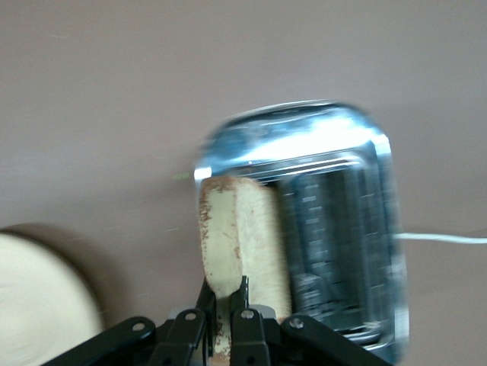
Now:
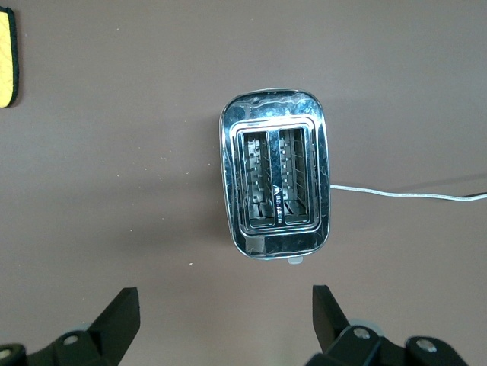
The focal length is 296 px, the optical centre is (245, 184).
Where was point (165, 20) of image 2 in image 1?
[122, 17]
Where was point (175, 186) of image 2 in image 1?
[155, 249]
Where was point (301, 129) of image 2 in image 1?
[342, 172]
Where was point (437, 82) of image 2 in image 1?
out of view
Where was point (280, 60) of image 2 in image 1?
[291, 58]
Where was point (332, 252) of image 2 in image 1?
hidden
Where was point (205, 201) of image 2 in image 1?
[199, 267]
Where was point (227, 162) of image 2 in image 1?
hidden
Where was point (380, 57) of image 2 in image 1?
[441, 39]
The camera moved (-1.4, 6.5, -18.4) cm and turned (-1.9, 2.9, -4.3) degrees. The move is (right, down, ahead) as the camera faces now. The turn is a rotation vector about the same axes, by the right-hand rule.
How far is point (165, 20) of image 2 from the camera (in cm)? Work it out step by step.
In image 1: (122, 17)
Lens distortion: small
Corrected for the turn = (122, 17) rotated by (1.9, -2.9, 4.3) degrees = (115, -10)
Parallax in x = 115 - 165 = -50 px
Pixels from centre = 115 - 245 = -130 px
Depth = (focal length * move right - pixels from centre * move ahead) / parallax = (296 * (-1.4) - (-130) * (-18.4)) / (-50) = (-414.4 - 2392) / (-50) = -2806.4 / (-50) = 56.1 cm
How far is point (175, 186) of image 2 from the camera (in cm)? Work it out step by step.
In image 1: (155, 249)
Lens distortion: small
Corrected for the turn = (155, 249) rotated by (1.9, -2.9, 4.3) degrees = (135, 232)
Parallax in y = 232 - 186 = 46 px
Pixels from centre = 232 - 184 = 48 px
Depth = (focal length * move down - pixels from centre * move ahead) / parallax = (296 * 6.5 - 48 * (-18.4)) / 46 = (1924 - (-883.2)) / 46 = 2807.2 / 46 = 61.0 cm
